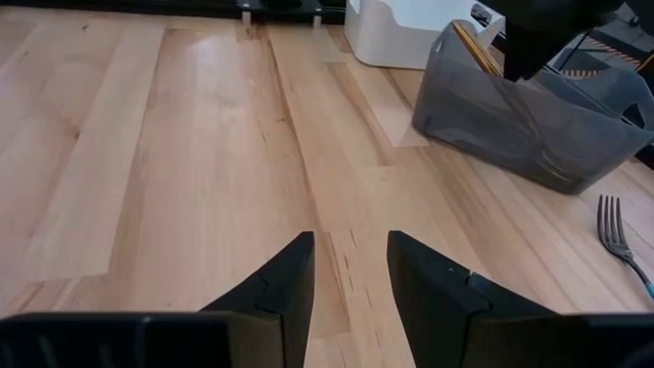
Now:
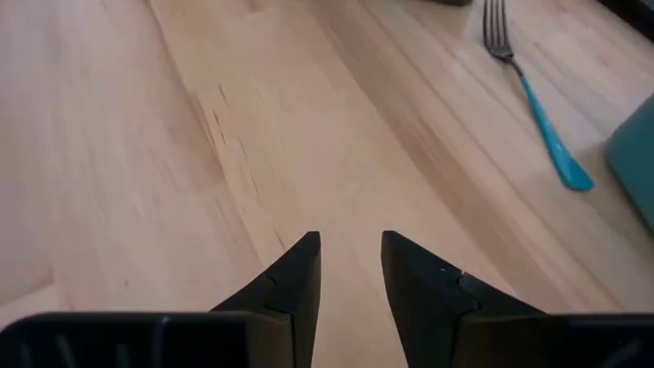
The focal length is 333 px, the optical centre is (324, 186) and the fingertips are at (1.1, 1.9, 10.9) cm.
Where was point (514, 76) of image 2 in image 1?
[637, 280]
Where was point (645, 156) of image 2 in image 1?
out of view
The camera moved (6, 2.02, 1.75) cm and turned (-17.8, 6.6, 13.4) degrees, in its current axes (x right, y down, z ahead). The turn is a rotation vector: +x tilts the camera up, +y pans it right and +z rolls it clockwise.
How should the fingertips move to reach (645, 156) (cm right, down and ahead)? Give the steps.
Same point in image 1: out of view, so can't triangulate
Estimated depth ≈ 18.9 cm
Right of the camera ≈ 18.4 cm
Down from the camera ≈ -1.7 cm
Offset = (right, down, depth) − fingertips = (18.4, -1.7, 18.9) − (1.1, 1.9, 10.9) = (17.3, -3.6, 8.0) cm
Is that point where the fingertips would close? no
